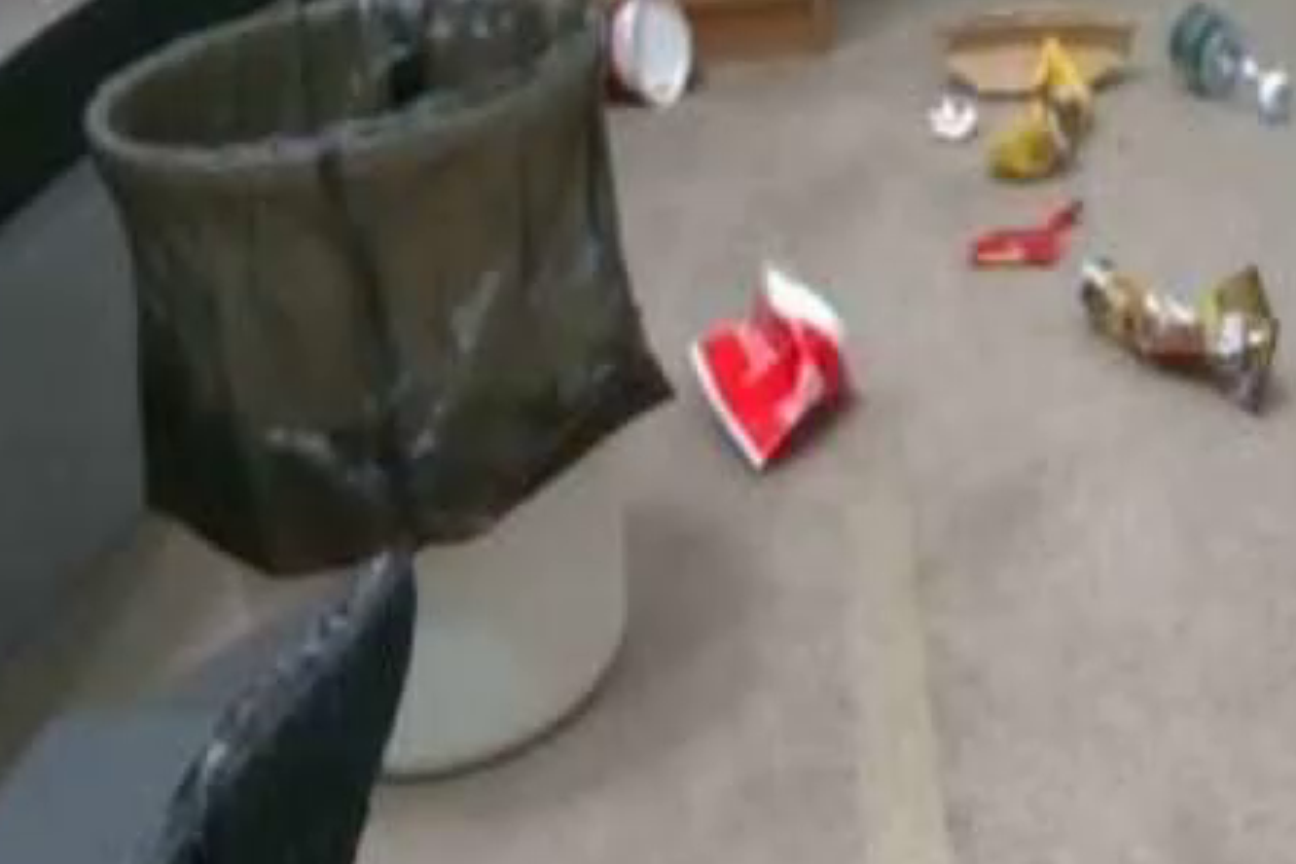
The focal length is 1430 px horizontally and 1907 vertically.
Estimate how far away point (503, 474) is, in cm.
66.0
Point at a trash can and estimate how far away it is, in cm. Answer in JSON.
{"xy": [395, 351], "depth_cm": 63.2}
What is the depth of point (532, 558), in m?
0.706
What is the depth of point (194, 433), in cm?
66.7
